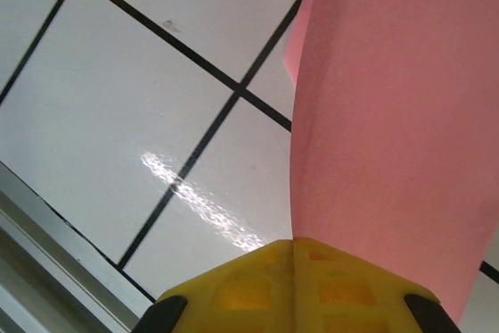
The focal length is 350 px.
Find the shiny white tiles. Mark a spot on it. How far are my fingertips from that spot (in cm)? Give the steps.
Where the fingertips would meet: pixel (292, 258), depth ~ 9.3 cm
Shiny white tiles: pixel (116, 80), depth ~ 16.3 cm
Forward = object depth - fingertip depth = 16.3 - 9.3 = 7.0 cm
Right of the fingertips ~ -8.0 cm
Down from the fingertips ~ -5.7 cm
Total distance = sqrt(forward**2 + right**2 + down**2) = sqrt(7.0**2 + (-8.0)**2 + (-5.7)**2) = 12.1 cm
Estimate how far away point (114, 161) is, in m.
0.162
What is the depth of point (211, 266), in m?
0.153
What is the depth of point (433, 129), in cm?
13.5
